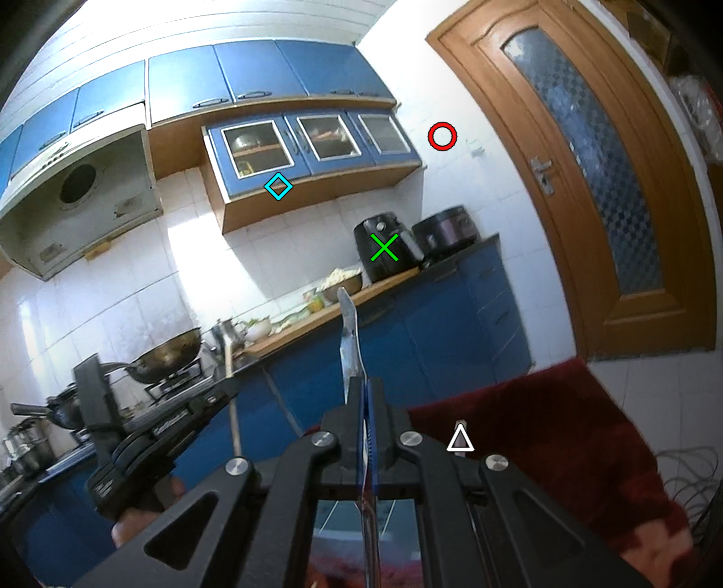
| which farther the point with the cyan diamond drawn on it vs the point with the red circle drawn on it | The point with the red circle drawn on it. |
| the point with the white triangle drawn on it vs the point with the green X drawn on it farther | The point with the green X drawn on it. |
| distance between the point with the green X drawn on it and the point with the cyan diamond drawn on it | 20.0 inches. |
